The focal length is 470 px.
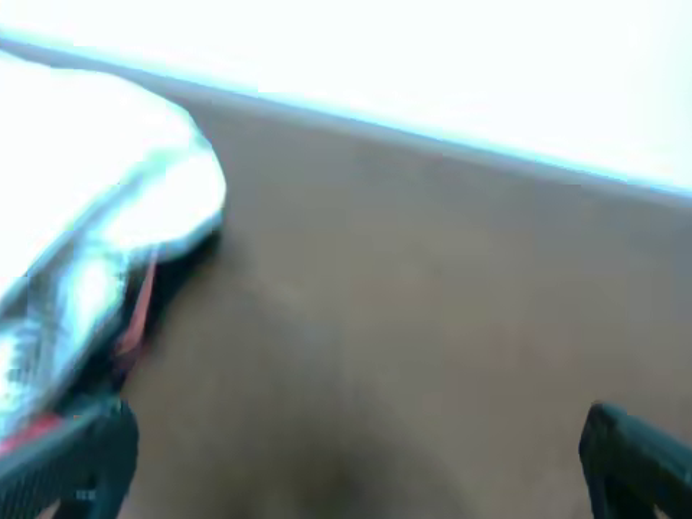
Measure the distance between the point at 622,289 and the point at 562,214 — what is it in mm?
124

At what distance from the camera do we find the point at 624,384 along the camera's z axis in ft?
1.174

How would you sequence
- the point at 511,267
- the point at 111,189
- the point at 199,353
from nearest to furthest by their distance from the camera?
the point at 111,189, the point at 199,353, the point at 511,267

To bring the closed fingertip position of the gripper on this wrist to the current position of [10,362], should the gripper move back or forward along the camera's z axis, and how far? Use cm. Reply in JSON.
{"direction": "forward", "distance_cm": 8.8}

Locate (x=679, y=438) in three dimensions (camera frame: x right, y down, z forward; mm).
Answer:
(239, 129, 327)

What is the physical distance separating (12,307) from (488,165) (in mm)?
543

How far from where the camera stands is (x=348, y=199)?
490 mm

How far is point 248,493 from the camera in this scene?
10.01 inches

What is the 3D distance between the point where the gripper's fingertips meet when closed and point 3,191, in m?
0.175

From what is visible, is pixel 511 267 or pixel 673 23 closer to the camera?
pixel 511 267

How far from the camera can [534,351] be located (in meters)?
0.369

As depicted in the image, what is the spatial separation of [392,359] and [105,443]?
0.885 ft

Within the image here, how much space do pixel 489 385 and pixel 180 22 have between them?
1.792 feet

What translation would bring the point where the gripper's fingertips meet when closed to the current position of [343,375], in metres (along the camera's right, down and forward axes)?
(-0.002, 0.046, 0.228)

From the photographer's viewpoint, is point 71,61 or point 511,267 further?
point 71,61

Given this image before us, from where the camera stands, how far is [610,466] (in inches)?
3.30

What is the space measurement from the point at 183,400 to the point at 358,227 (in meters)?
0.234

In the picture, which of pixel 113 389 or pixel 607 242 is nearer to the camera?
pixel 113 389

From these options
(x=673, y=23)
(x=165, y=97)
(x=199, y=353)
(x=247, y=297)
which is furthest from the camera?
(x=165, y=97)

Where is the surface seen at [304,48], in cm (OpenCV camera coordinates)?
(-5.0, -25.8, 57.3)

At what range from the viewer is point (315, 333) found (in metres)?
0.347

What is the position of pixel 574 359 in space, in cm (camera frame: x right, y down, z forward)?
(18.3, 8.0, 36.9)

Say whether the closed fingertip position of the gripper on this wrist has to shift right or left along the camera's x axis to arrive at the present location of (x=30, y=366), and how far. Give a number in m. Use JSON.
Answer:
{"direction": "left", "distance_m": 0.128}

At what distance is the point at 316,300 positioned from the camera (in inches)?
14.68

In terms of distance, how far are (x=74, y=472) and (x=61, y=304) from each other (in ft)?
0.512

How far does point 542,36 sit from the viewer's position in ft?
1.724

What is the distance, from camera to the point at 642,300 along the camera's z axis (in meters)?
0.443
